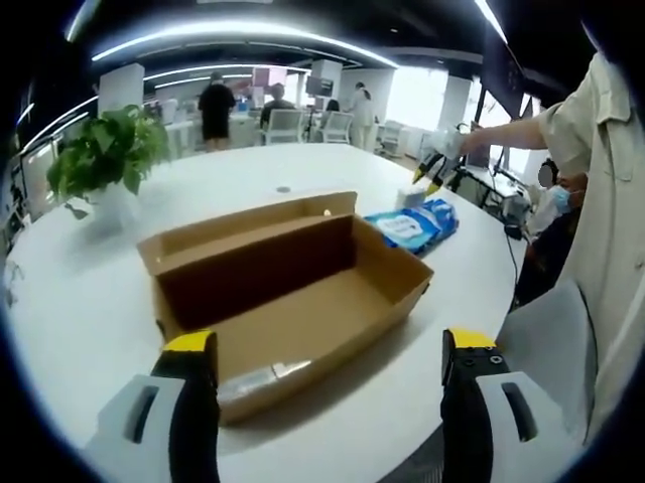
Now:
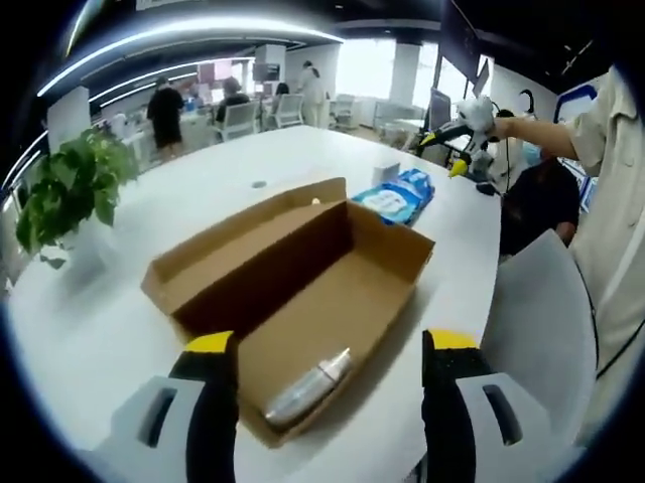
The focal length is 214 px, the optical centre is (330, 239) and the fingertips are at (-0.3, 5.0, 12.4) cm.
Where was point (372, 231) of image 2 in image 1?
[373, 251]
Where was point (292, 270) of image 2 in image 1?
[284, 270]
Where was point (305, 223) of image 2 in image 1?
[304, 227]
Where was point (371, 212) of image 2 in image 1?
[376, 231]
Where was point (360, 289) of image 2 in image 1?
[353, 305]
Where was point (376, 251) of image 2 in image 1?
[374, 271]
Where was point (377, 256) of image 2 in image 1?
[375, 277]
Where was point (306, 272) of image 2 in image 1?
[300, 276]
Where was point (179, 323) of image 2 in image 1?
[162, 285]
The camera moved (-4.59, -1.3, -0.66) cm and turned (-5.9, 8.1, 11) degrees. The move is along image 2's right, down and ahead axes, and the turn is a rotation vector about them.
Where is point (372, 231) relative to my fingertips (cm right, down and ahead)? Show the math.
Same point in image 1: (373, 251)
Lens distortion: small
With the camera's turn undone = (373, 251) rotated by (5.9, -8.1, -11) degrees = (342, 224)
Shift in x = 342 - 372 = -30 px
Pixels from centre = 342 - 330 = 12 px
Depth = (focal length * move right - pixels from centre * move ahead) / shift = (214 * (-4.59) - 12 * (-0.66)) / (-30) = (-982.26 - (-7.92)) / (-30) = -974.34 / (-30) = 32.5 cm
Right of the camera = (x - centre x) * depth / focal length = (372 - 330) * 32.5 / 214 = 6.4 cm
Down from the camera = (y - centre y) * depth / focal length = (231 - 239) * 32.5 / 214 = -1.2 cm
From the fingertips = (right, down, depth) - fingertips = (6.4, -1.2, 32.5) - (-0.3, 5.0, 12.4) = (6.7, -6.2, 20.1) cm
If I closed now, would that point be between the fingertips? no
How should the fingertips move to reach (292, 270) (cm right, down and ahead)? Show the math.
Same point in image 1: (284, 270)
Lens distortion: small
With the camera's turn undone = (284, 270) rotated by (5.9, -8.1, -11) degrees = (257, 260)
Shift in x = 257 - 292 = -35 px
Pixels from centre = 257 - 330 = -73 px
Depth = (focal length * move right - pixels from centre * move ahead) / shift = (214 * (-4.59) - (-73) * (-0.66)) / (-35) = (-982.26 - 48.18) / (-35) = -1030.44 / (-35) = 29.4 cm
Right of the camera = (x - centre x) * depth / focal length = (292 - 330) * 29.4 / 214 = -5.2 cm
Down from the camera = (y - centre y) * depth / focal length = (270 - 239) * 29.4 / 214 = 4.3 cm
From the fingertips = (right, down, depth) - fingertips = (-5.2, 4.3, 29.4) - (-0.3, 5.0, 12.4) = (-4.9, -0.7, 17.0) cm
If I closed now, would that point be between the fingertips? no
